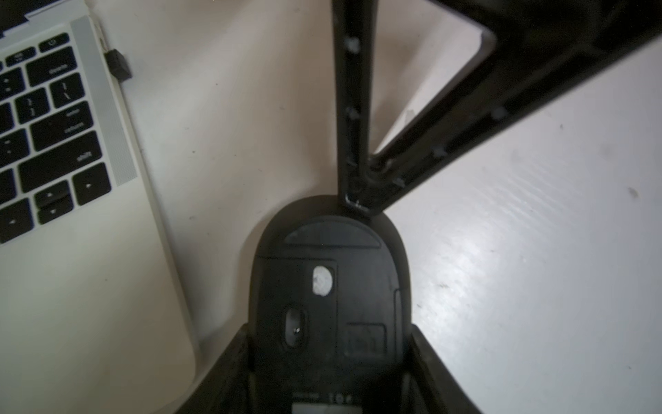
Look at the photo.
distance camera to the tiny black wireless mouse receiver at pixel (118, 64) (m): 0.134
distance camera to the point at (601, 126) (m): 0.119
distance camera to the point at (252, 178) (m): 0.121
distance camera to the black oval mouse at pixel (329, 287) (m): 0.089
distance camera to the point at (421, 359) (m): 0.077
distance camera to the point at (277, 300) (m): 0.089
